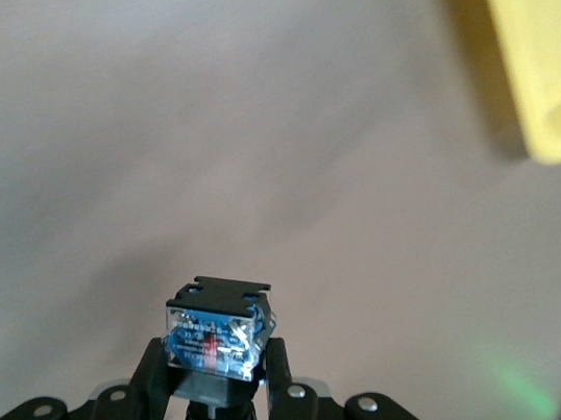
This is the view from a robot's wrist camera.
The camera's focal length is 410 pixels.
Prompt: Tell me if the blue relay located at [221, 319] would slide into a 6 centimetres opening without touching the sides.
1: No
2: Yes
Response: 2

